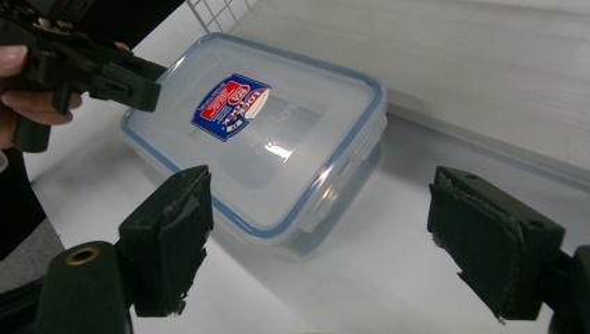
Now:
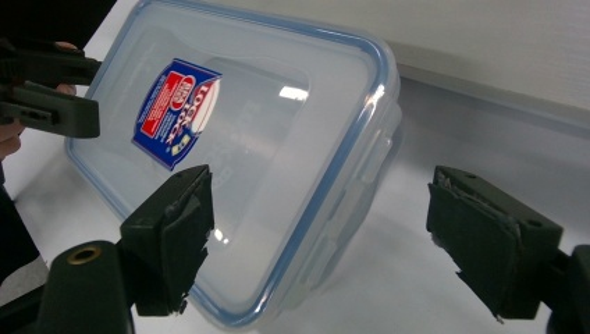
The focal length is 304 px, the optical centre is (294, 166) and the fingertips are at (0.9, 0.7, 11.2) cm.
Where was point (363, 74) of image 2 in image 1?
[365, 97]
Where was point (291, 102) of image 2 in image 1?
[313, 110]
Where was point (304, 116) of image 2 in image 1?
[321, 119]
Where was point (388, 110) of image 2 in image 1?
[380, 118]
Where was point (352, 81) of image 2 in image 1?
[357, 101]
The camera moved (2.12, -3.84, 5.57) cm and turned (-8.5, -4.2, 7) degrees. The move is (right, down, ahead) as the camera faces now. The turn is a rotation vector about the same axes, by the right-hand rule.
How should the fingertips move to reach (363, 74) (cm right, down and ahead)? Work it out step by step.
Same point in image 1: (365, 97)
Lens distortion: small
Without the rotation = (365, 97) rotated by (8.5, 4.2, -7) degrees = (381, 35)
Parallax in y = 35 - 74 = -39 px
Pixels from centre = 35 - 166 = -131 px
Depth = (focal length × move down - pixels from centre × move ahead) / parallax = (304 × (-3.84) - (-131) × 5.57) / (-39) = (-1167.36 - (-729.67)) / (-39) = -437.69 / (-39) = 11.2 cm
Right of the camera = (x - centre x) × depth / focal length = (363 - 294) × 11.2 / 304 = 2.5 cm
Down from the camera = (y - centre y) × depth / focal length = (74 - 166) × 11.2 / 304 = -3.4 cm
From the fingertips = (right, down, depth) - fingertips = (2.5, -3.4, 11.2) - (0.9, 0.7, 11.2) = (1.6, -4.1, 0.0) cm
Is that point where the fingertips would close? no
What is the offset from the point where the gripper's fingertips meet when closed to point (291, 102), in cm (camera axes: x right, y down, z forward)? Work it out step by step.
Same point in image 1: (313, 110)
Lens distortion: small
Without the rotation = (313, 110) rotated by (8.5, 4.2, -7) degrees = (327, 58)
Parallax in y = 58 - 102 = -44 px
Pixels from centre = 58 - 166 = -108 px
Depth = (focal length × move down - pixels from centre × move ahead) / parallax = (304 × (-3.84) - (-108) × 5.57) / (-44) = (-1167.36 - (-601.56)) / (-44) = -565.8 / (-44) = 12.9 cm
Right of the camera = (x - centre x) × depth / focal length = (291 - 294) × 12.9 / 304 = -0.1 cm
Down from the camera = (y - centre y) × depth / focal length = (102 - 166) × 12.9 / 304 = -2.7 cm
From the fingertips = (right, down, depth) - fingertips = (-0.1, -2.7, 12.9) - (0.9, 0.7, 11.2) = (-1.0, -3.4, 1.7) cm
Is that point where the fingertips would close? no
